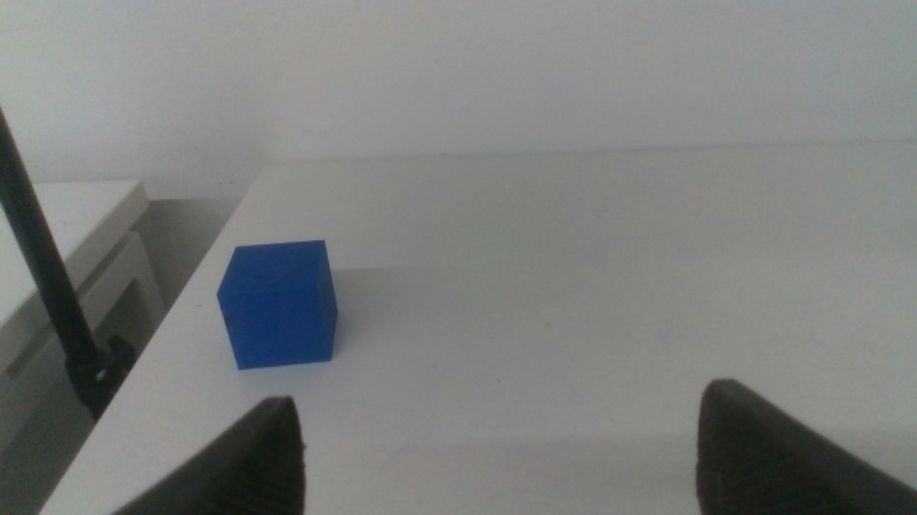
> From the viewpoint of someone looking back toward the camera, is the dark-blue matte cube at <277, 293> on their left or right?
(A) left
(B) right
B
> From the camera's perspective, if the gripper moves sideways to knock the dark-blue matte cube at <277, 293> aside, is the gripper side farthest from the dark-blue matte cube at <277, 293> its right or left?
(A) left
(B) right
B
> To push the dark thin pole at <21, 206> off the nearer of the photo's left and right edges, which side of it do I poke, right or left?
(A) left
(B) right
B
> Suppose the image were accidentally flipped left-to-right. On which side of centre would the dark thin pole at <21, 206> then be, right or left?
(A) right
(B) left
A
